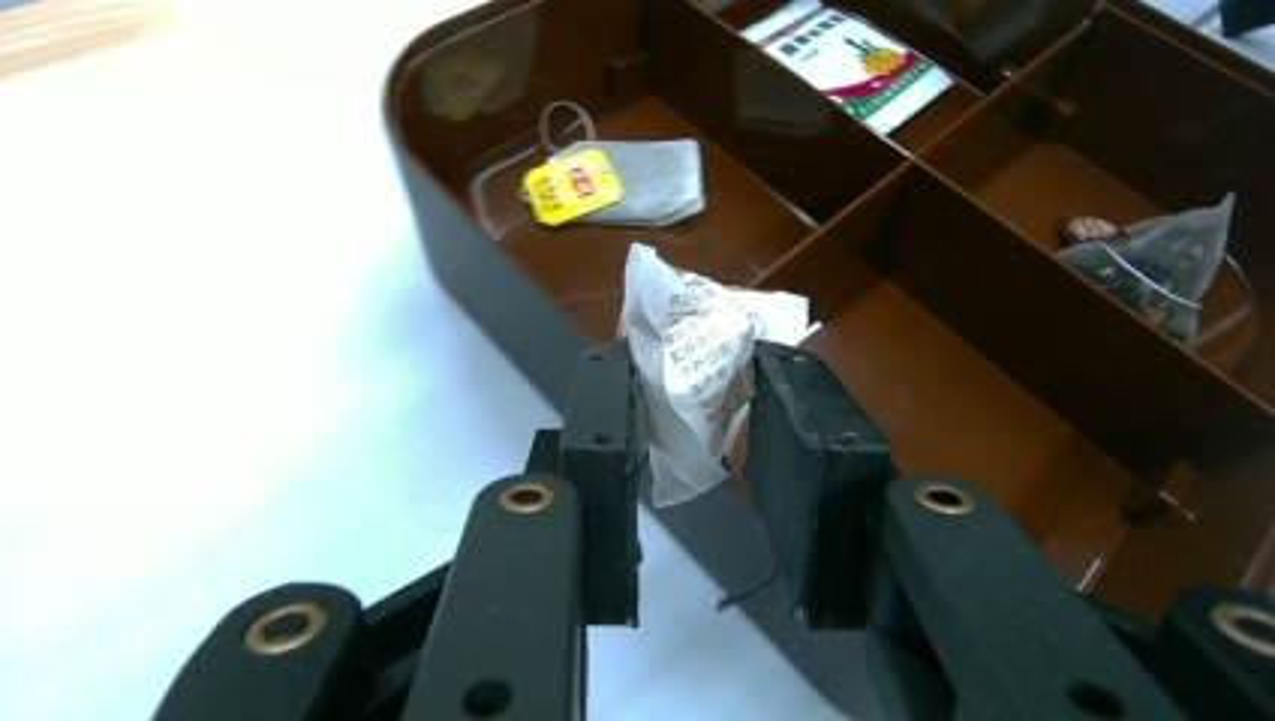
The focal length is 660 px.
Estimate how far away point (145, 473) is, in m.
0.189
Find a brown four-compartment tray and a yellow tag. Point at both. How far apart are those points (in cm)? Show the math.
Brown four-compartment tray: at (1032, 398), depth ≈ 21.9 cm
Yellow tag: at (572, 184), depth ≈ 24.0 cm
Offset in the image plane ≈ 17.5 cm
Depth offset = 24.0 - 21.9 = 2.1 cm
Total distance = √(offset in the image plane² + depth offset²) = √(17.5² + 2.1²) = 17.6 cm
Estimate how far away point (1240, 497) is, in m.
0.166
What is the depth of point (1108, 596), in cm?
18.0
